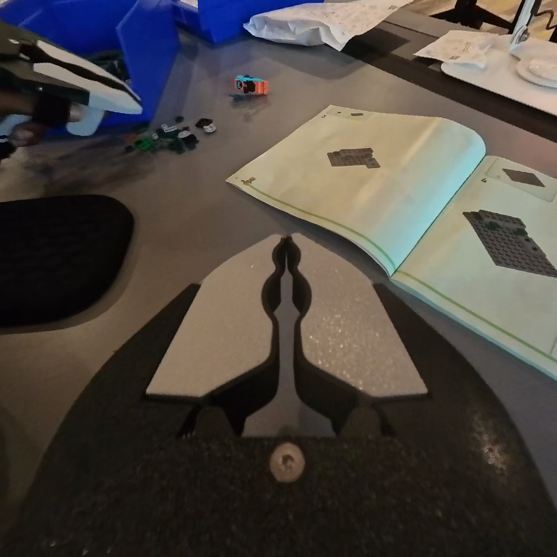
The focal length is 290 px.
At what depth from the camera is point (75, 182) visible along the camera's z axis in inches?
12.89

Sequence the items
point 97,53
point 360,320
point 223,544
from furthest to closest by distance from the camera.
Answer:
point 97,53, point 360,320, point 223,544

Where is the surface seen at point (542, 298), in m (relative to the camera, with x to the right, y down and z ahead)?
(0.178, 0.012, 0.194)

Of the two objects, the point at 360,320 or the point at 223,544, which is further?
the point at 360,320

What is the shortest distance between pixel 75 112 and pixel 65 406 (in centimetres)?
26.4

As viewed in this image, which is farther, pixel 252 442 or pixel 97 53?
pixel 97 53

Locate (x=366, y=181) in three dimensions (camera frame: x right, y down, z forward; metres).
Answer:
(0.077, -0.085, 0.248)

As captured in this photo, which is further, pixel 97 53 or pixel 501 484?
pixel 97 53

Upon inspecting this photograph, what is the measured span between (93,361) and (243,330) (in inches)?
7.21

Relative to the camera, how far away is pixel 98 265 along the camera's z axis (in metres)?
0.241

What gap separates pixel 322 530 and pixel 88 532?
1.32 inches

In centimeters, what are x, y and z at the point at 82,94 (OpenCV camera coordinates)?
(-18.0, -17.1, 26.5)

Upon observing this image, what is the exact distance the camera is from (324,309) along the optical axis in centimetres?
8.7

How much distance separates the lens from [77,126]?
29.6cm

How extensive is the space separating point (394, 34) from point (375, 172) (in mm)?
377

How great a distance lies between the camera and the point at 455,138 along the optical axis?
0.259 meters

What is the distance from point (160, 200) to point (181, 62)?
34.1 cm

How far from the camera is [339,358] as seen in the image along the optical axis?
7.3 centimetres

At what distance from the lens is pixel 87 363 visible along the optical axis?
0.213 m

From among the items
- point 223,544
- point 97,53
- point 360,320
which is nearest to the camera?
point 223,544

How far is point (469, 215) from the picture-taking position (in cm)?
23.4

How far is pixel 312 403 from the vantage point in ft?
0.253

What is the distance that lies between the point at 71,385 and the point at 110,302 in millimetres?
61
